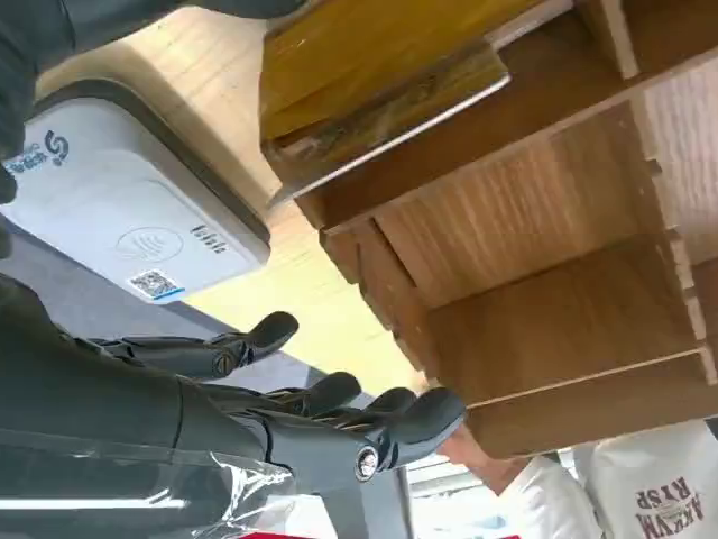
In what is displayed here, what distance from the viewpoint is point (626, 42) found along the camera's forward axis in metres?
0.118

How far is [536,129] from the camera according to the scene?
0.135 m

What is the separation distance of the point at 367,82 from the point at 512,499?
82.3 centimetres

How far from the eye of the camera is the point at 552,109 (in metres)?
0.136

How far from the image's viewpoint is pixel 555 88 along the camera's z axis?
139 mm

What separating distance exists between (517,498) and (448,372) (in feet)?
2.246

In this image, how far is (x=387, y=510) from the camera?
1.378 m

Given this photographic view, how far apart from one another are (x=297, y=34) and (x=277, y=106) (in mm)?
36

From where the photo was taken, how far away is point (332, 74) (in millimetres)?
150

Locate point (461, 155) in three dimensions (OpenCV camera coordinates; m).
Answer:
(0.030, -0.034, 0.146)

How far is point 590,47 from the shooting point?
0.140 m

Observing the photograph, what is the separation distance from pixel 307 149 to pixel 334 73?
26mm

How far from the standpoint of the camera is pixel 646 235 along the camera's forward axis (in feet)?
0.646

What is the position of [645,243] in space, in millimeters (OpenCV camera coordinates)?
(119, -11, 205)
